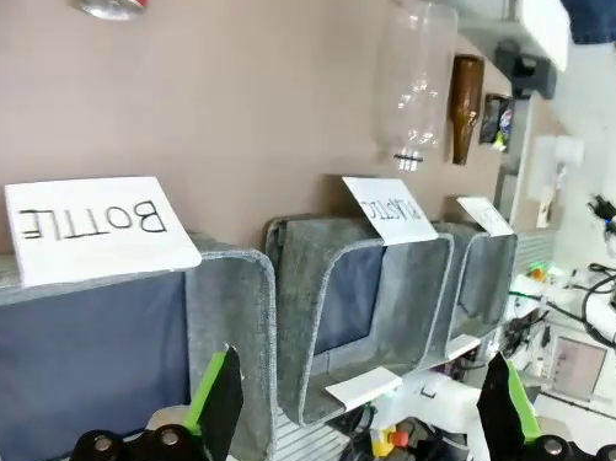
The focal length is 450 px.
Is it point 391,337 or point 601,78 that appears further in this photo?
point 601,78

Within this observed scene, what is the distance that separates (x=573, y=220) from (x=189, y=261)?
10.600 ft

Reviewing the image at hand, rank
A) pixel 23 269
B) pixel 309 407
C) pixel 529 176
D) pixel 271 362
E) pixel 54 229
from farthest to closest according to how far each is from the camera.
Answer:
pixel 529 176
pixel 309 407
pixel 271 362
pixel 54 229
pixel 23 269

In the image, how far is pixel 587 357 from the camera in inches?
88.76

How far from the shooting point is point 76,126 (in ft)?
1.033

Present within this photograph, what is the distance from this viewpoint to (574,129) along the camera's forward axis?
2843 millimetres

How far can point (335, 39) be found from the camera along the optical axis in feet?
1.649

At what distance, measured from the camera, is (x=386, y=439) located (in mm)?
1019

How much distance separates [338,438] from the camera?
0.991 m

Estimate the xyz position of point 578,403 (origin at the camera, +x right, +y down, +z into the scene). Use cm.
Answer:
(185.7, 117.3, 250.3)

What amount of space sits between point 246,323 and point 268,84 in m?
0.243

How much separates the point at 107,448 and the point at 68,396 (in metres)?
0.317

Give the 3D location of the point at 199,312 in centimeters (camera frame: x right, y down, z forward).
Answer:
(-10.7, 8.0, 42.7)

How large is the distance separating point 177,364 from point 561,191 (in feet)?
7.923

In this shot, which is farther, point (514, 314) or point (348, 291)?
point (514, 314)

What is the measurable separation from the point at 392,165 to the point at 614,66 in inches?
120.84

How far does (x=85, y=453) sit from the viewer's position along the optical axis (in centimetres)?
8.7

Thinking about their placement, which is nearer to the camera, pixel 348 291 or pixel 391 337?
pixel 348 291

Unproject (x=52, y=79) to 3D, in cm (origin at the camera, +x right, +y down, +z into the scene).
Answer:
(-19.6, -11.8, 29.0)

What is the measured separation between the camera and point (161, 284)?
40.1 cm

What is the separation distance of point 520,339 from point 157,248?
2263 mm

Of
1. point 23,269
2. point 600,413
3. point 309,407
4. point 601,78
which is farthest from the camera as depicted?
point 601,78

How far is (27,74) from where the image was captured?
0.274 m
